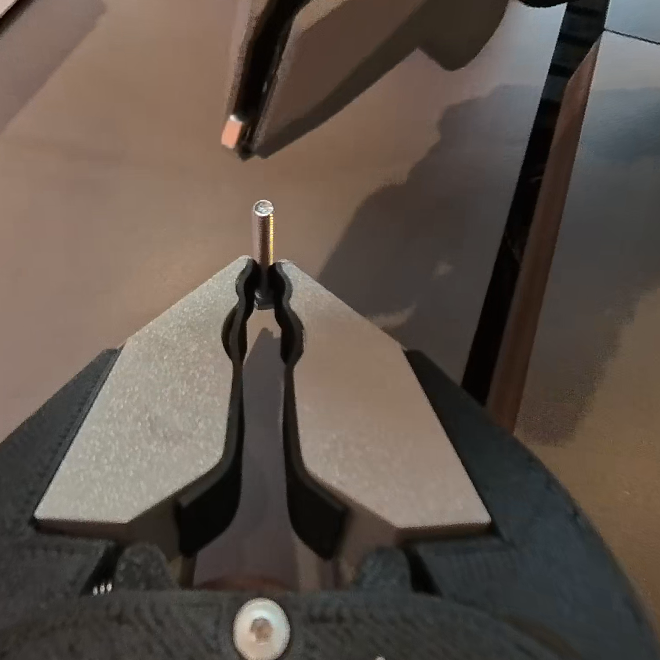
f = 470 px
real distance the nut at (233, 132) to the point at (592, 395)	15.3 cm
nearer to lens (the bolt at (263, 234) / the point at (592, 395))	the bolt at (263, 234)
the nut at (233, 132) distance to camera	10.1 cm
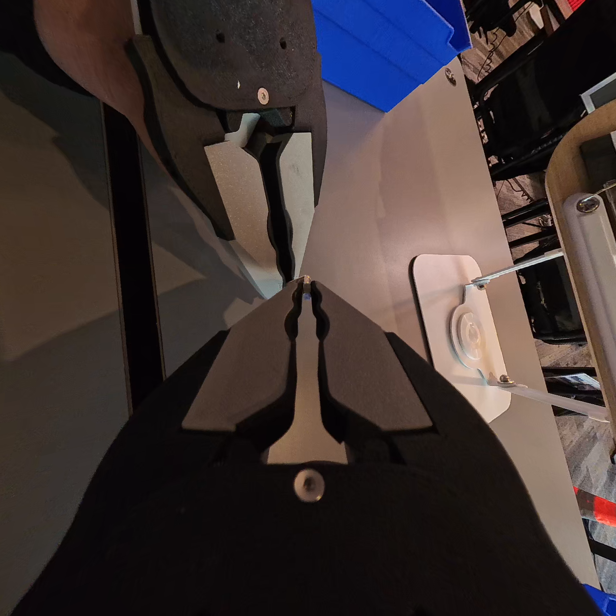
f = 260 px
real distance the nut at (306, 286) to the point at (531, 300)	188.7 cm
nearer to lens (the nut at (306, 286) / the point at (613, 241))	the nut at (306, 286)
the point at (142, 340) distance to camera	15.9 cm
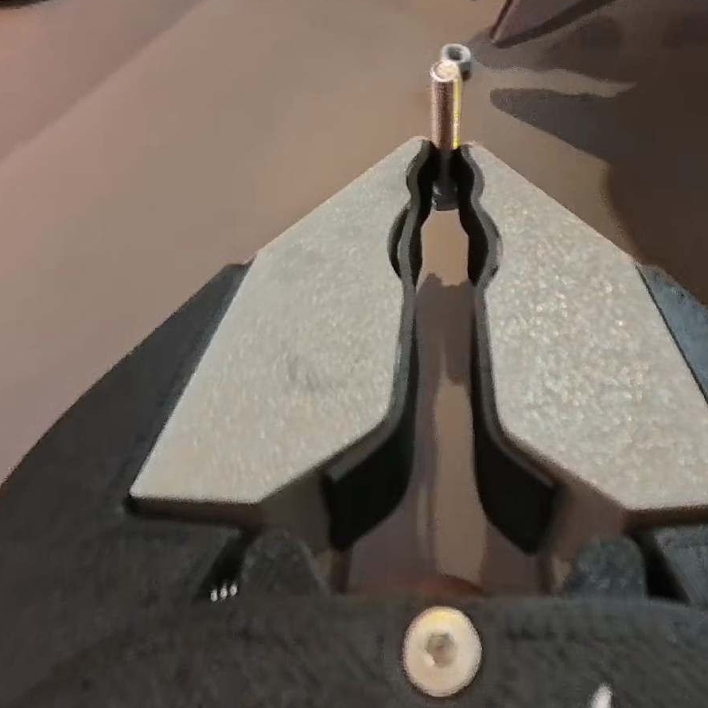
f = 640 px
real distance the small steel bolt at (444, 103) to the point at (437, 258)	7.3 cm
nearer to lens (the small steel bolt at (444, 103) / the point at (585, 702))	the point at (585, 702)
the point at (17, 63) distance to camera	20.9 cm
